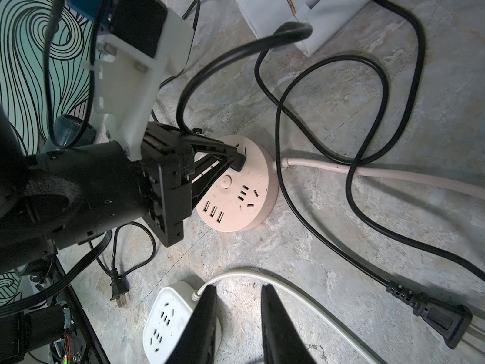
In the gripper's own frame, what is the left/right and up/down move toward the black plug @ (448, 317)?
right: 15 cm, then down: 6 cm
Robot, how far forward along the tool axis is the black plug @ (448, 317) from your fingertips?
3 cm
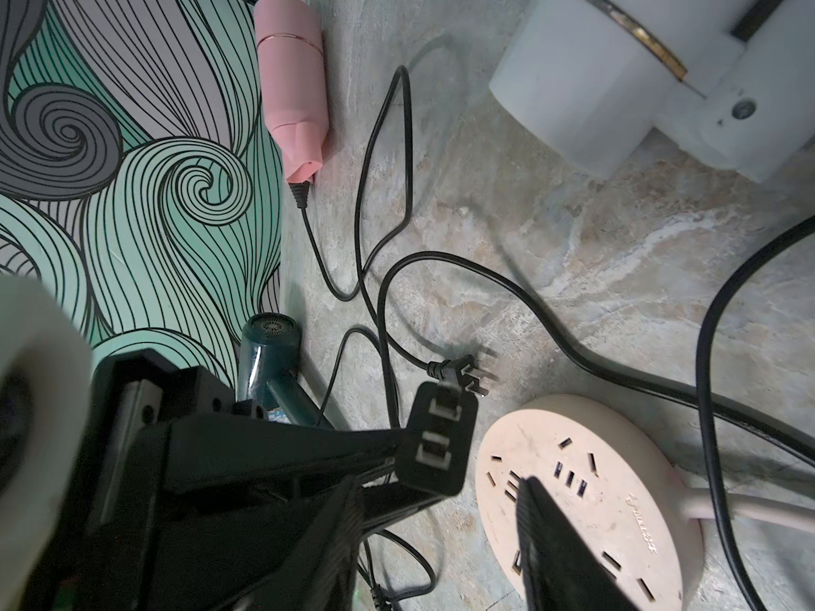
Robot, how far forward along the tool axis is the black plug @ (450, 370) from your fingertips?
13 cm
